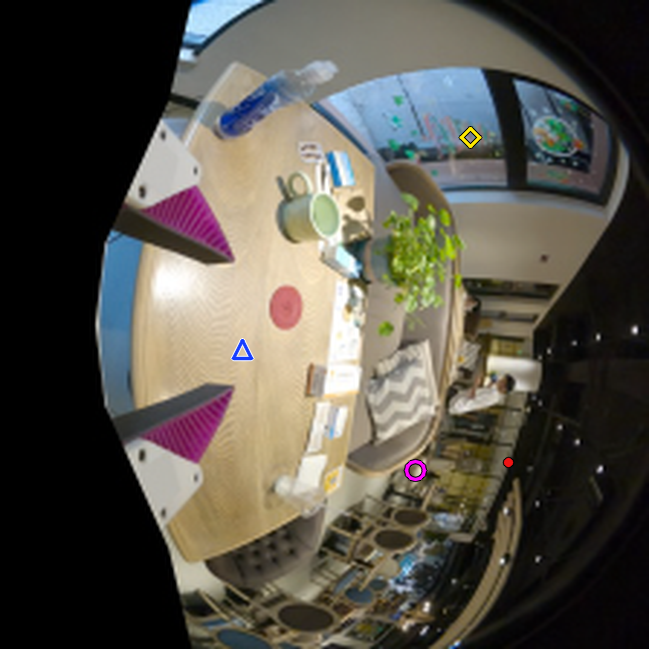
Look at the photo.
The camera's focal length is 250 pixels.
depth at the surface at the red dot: 4.28m
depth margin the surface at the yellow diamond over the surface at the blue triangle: 0.54m
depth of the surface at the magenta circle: 3.20m
